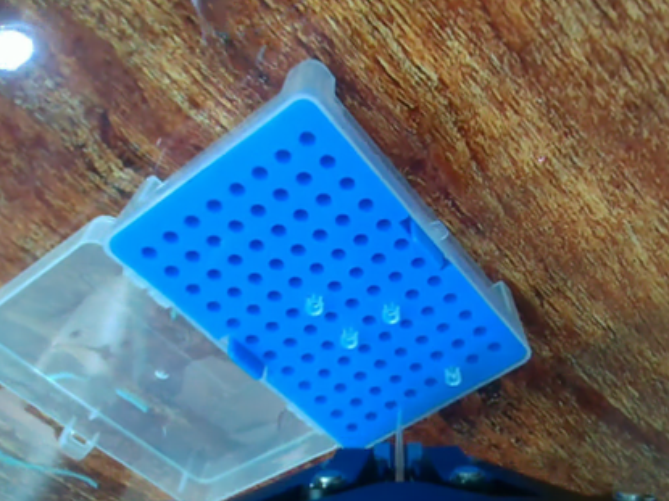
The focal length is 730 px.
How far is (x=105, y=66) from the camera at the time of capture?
0.234 m

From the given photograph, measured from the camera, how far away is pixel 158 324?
283 mm

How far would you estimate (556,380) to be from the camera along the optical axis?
0.975 ft

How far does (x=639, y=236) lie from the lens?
0.257 metres

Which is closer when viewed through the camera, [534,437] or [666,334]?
[666,334]

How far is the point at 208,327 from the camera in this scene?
0.810 feet

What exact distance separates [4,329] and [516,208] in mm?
190

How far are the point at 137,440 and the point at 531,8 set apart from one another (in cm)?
23.1

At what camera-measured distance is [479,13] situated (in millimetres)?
218

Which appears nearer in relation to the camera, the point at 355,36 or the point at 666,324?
the point at 355,36

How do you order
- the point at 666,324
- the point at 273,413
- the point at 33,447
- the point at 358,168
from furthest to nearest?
the point at 33,447
the point at 273,413
the point at 666,324
the point at 358,168

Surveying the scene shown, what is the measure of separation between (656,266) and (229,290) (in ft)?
0.514

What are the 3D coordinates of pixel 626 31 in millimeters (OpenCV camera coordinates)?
(90, -68, 218)

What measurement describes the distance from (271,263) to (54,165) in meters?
0.082

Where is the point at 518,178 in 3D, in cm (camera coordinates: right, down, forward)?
(6.3, -2.5, 24.7)

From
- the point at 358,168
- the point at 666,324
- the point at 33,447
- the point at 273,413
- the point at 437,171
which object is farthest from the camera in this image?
the point at 33,447

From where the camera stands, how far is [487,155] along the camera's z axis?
0.797 feet

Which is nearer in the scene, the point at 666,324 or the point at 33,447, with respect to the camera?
the point at 666,324

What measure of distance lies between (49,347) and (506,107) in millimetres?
190

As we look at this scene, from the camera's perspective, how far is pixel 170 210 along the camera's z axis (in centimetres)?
22.1

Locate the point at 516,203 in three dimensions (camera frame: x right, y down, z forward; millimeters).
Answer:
(64, -17, 253)

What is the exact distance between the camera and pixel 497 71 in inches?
8.95
